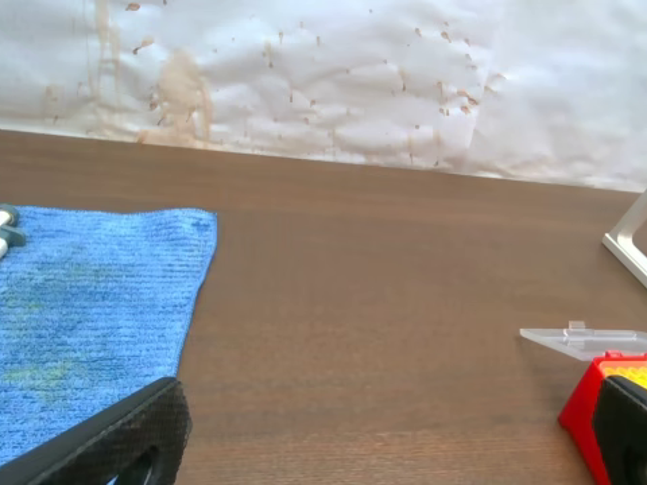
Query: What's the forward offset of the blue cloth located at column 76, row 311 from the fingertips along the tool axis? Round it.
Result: 0.17 m
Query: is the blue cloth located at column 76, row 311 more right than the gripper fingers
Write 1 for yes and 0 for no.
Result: 0
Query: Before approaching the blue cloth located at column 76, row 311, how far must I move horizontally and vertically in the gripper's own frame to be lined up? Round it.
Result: 0.23 m to the left, 0.11 m down
